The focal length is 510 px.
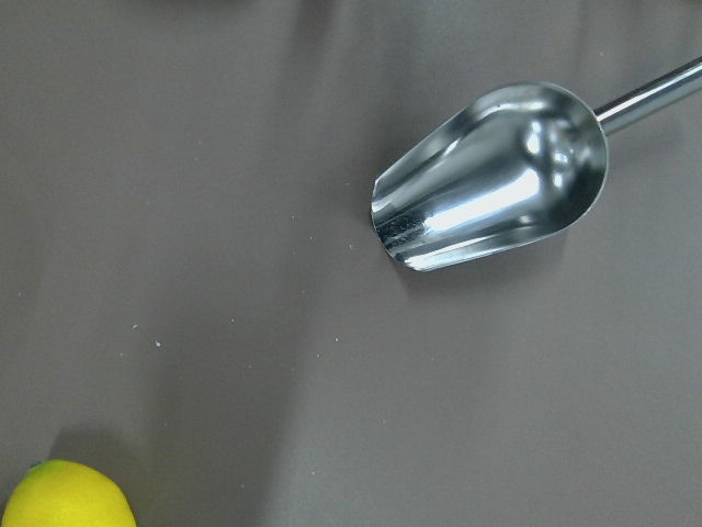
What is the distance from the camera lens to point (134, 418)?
33.2 centimetres

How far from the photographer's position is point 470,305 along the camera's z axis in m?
0.34

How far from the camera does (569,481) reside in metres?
0.33

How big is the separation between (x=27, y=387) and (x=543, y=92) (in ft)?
1.25

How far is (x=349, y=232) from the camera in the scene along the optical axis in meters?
0.34

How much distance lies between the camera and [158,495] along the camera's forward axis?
0.33m

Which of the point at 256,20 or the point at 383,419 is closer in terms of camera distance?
the point at 383,419

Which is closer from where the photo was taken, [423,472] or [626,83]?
[423,472]

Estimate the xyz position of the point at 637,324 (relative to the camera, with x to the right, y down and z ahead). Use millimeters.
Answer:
(191, 42, 340)

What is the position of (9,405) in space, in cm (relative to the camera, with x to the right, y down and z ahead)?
(-22.5, 9.4, 33.1)

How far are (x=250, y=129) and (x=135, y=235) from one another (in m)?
0.11

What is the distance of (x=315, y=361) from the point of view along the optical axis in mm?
336

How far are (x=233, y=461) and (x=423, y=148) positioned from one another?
0.777 feet

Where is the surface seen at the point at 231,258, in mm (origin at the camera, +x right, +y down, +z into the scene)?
(-81, -2, 341)

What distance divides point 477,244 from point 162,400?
0.748 ft

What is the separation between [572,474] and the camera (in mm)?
332

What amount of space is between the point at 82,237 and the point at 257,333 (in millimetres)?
134

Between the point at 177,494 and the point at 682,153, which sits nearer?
the point at 177,494

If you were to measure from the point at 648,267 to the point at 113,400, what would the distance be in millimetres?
368

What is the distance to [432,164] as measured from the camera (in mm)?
326

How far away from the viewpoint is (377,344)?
1.106 feet
